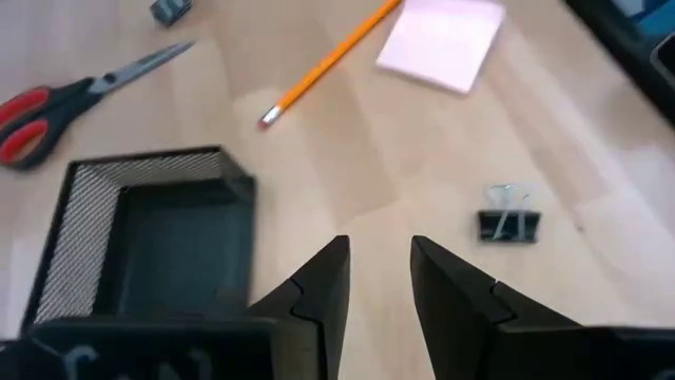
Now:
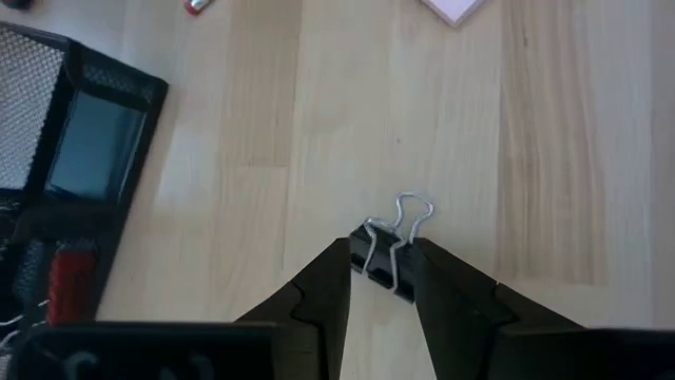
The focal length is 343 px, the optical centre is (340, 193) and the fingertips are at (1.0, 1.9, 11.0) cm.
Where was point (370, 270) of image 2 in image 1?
[499, 238]
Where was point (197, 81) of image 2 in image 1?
[287, 176]
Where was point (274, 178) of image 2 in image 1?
[389, 214]
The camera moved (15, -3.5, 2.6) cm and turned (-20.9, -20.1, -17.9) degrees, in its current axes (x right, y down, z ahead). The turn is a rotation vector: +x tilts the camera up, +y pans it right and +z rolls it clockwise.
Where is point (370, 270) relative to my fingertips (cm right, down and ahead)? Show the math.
Match in image 1: (499, 238)
Lens distortion: small
Corrected for the turn = (499, 238) rotated by (20.9, 20.1, 17.9) degrees = (670, 189)
Parallax in x = 670 − 370 = 300 px
Pixels from centre = 670 − 340 = 330 px
Depth = (focal length × move right − pixels from centre × move ahead) / parallax = (343 × 15 − 330 × 2.6) / 300 = (5145 − 858) / 300 = 4287 / 300 = 14.3 cm
Right of the camera = (x − centre x) × depth / focal length = (370 − 340) × 14.3 / 343 = 1.3 cm
Down from the camera = (y − centre y) × depth / focal length = (270 − 193) × 14.3 / 343 = 3.2 cm
Offset = (right, down, depth) − fingertips = (1.3, 3.2, 14.3) − (1.0, 1.9, 11.0) = (0.3, 1.3, 3.3) cm
Between the fingers? no
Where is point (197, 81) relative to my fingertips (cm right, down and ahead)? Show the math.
Match in image 1: (287, 176)
Lens distortion: small
Corrected for the turn = (287, 176) rotated by (20.9, 20.1, 17.9) degrees = (439, 44)
Parallax in x = 439 − 197 = 242 px
Pixels from centre = 439 − 340 = 99 px
Depth = (focal length × move right − pixels from centre × move ahead) / parallax = (343 × 15 − 99 × 2.6) / 242 = (5145 − 257.4) / 242 = 4887.6 / 242 = 20.2 cm
Right of the camera = (x − centre x) × depth / focal length = (197 − 340) × 20.2 / 343 = -8.4 cm
Down from the camera = (y − centre y) × depth / focal length = (81 − 193) × 20.2 / 343 = -6.6 cm
Offset = (right, down, depth) − fingertips = (-8.4, -6.6, 20.2) − (1.0, 1.9, 11.0) = (-9.4, -8.5, 9.2) cm
Between the fingers? no
